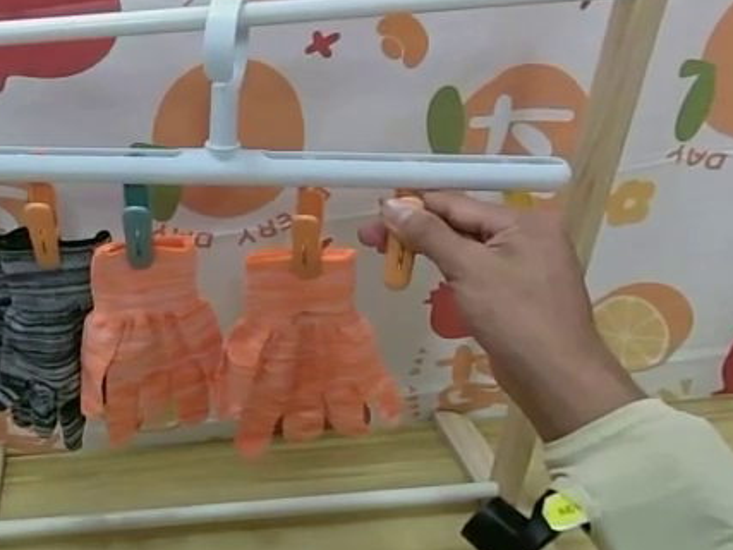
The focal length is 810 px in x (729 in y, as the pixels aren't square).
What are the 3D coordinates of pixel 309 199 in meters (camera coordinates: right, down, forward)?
(-0.032, -0.047, 0.465)

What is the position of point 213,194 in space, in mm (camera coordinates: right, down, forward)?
(-109, -65, 584)

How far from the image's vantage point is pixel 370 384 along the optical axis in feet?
1.82

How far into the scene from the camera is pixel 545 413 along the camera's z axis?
16.09 inches

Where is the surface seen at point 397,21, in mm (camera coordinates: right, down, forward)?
(20, -189, 562)

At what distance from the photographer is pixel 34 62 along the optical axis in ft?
1.60

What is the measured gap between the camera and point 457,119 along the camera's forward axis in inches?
24.79

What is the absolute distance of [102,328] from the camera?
482 mm

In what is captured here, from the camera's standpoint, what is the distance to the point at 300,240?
45.8 centimetres

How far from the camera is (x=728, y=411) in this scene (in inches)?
33.92

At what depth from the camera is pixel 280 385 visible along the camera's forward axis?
0.54 meters

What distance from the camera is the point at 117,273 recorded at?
0.47 m
